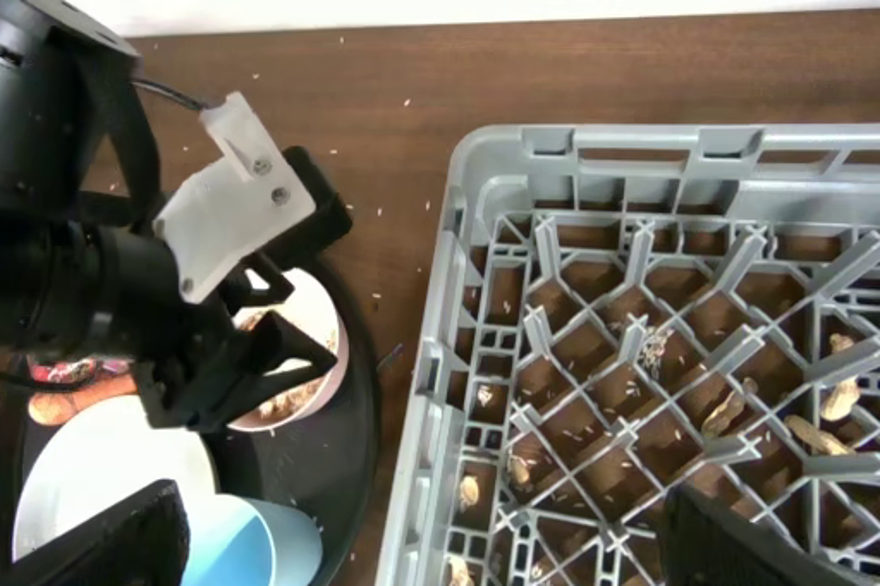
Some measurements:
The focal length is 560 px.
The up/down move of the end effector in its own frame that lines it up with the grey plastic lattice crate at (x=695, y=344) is 0.092 m down.
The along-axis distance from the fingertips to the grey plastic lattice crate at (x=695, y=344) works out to 0.233 m.
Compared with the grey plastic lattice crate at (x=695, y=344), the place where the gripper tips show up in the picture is lower.
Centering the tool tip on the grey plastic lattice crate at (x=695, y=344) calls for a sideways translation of 0.172 m right.
